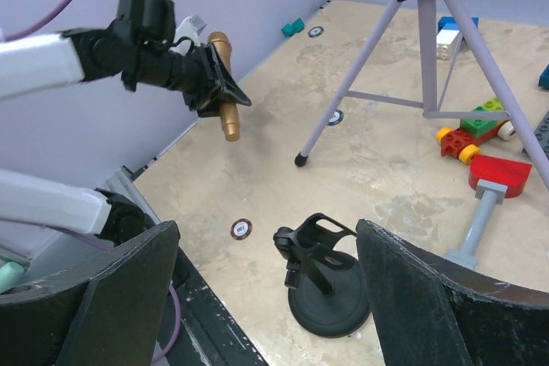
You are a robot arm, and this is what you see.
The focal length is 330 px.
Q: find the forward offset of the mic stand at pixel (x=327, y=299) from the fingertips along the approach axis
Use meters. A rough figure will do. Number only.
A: 0.11
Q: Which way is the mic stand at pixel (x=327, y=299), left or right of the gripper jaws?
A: right
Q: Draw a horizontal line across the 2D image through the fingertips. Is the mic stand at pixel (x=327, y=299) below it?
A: yes
